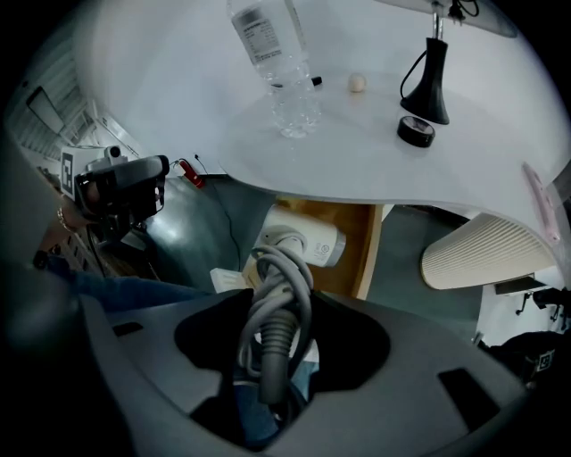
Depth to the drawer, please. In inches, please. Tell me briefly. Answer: Estimated at 8.3 inches.
